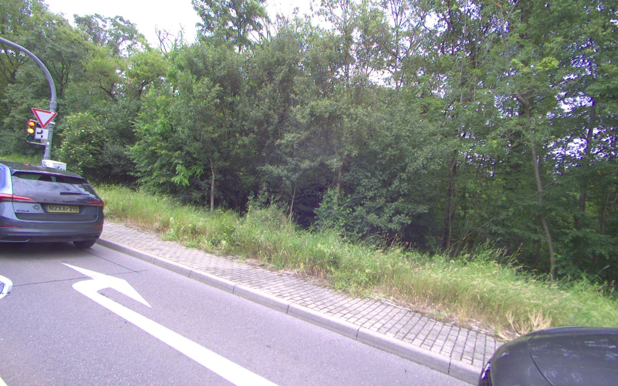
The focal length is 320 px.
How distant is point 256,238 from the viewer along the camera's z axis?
258 inches

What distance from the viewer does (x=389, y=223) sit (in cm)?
975

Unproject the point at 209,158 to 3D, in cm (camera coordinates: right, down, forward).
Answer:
(-448, -185, 1411)

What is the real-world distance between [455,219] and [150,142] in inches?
580

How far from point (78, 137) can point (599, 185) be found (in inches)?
877

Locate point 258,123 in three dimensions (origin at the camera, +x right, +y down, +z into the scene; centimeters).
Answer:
(-212, -311, 1311)

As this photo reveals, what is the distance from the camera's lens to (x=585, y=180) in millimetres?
8886

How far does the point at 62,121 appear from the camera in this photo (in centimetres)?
1876

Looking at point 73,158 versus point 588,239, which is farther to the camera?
point 73,158

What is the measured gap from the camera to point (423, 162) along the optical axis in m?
9.51

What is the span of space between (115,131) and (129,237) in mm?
17750

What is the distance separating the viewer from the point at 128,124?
61.3 ft

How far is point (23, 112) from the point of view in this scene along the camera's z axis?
20.4 meters

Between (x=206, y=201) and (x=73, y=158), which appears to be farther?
(x=73, y=158)

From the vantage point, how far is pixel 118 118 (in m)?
18.2

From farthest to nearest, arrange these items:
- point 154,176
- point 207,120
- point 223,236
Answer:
point 154,176 → point 207,120 → point 223,236

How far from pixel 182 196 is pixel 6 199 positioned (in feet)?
31.0

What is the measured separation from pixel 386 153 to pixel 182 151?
10.1 meters

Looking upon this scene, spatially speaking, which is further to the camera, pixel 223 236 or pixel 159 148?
pixel 159 148

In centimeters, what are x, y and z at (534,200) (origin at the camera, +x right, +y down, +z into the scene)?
(707, -2, 1000)

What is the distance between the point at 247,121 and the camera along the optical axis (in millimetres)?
13456

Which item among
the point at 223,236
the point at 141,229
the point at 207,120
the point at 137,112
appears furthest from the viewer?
the point at 137,112

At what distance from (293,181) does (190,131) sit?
4631 mm
